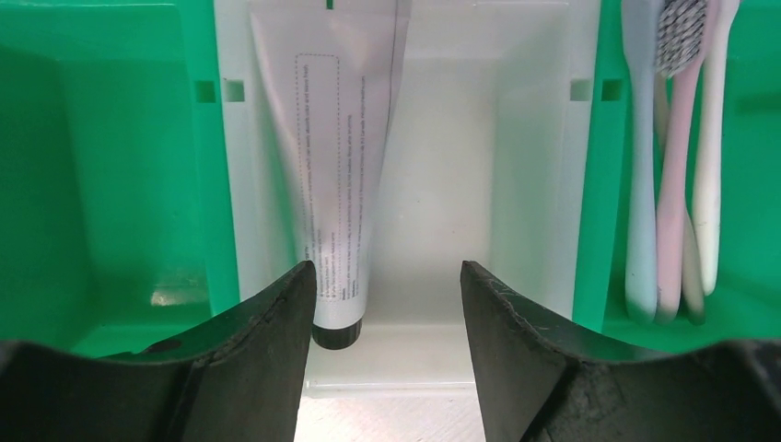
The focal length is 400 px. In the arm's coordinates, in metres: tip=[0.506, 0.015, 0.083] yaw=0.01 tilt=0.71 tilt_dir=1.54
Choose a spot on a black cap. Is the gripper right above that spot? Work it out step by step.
Black cap: at (337, 336)
Spot straight below the gripper: (385, 235)
Gap right in the picture ≈ -0.024 m
Gap up in the picture ≈ -0.045 m
Picture right, in the arm's axes = (cos(yaw), sin(yaw)) = (cos(0.01), sin(0.01)) = (1.000, 0.010)
Picture up, in the arm's axes = (-sin(yaw), cos(yaw)) = (-0.010, 1.000)
Move = gap right × picture right + gap up × picture up = -0.024 × (1.000, 0.010) + (-0.045) × (-0.010, 1.000) = (-0.024, -0.045) m
Goal = tip + move = (0.506, 0.015) + (-0.024, -0.045) = (0.482, -0.030) m
Distance to move = √((-0.024)² + (-0.045)²) = 0.051 m
Lined up (within 0.02 m)? 0.051 ≥ 0.02, so no
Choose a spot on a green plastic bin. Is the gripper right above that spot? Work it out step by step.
Green plastic bin: at (755, 185)
Spot straight below the gripper: (385, 235)
Gap right in the picture ≈ 0.180 m
Gap up in the picture ≈ 0.026 m
Picture right, in the arm's axes = (cos(yaw), sin(yaw)) = (cos(0.01), sin(0.01)) = (1.000, 0.010)
Picture up, in the arm's axes = (-sin(yaw), cos(yaw)) = (-0.010, 1.000)
Move = gap right × picture right + gap up × picture up = 0.180 × (1.000, 0.010) + 0.026 × (-0.010, 1.000) = (0.180, 0.028) m
Goal = tip + move = (0.506, 0.015) + (0.180, 0.028) = (0.686, 0.043) m
Distance to move = √(0.180² + 0.028²) = 0.182 m
Lined up (within 0.02 m)? 0.182 ≥ 0.02, so no
